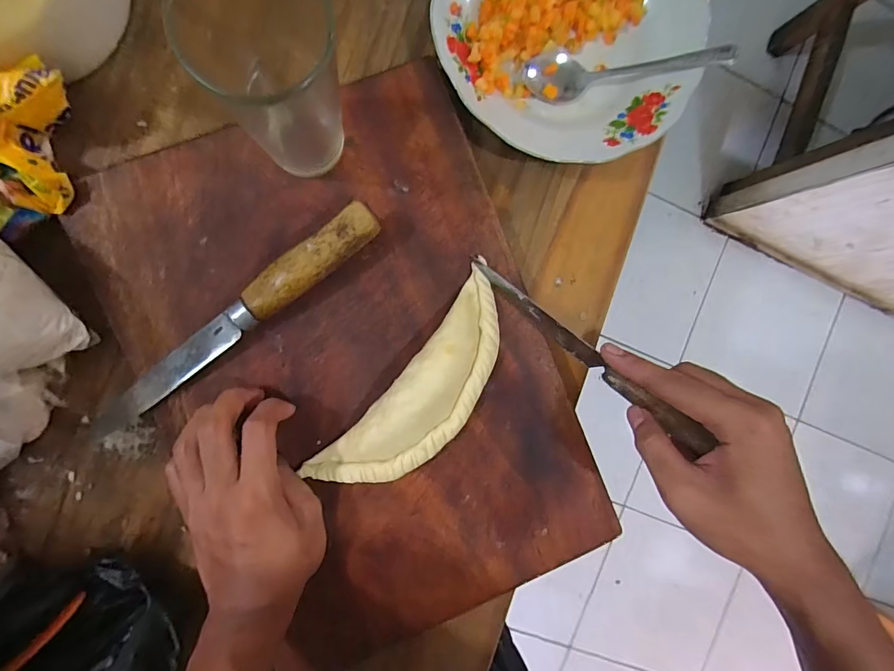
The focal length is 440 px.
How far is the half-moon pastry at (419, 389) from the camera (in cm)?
31.5
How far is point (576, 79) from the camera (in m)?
0.317
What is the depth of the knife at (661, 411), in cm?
31.0
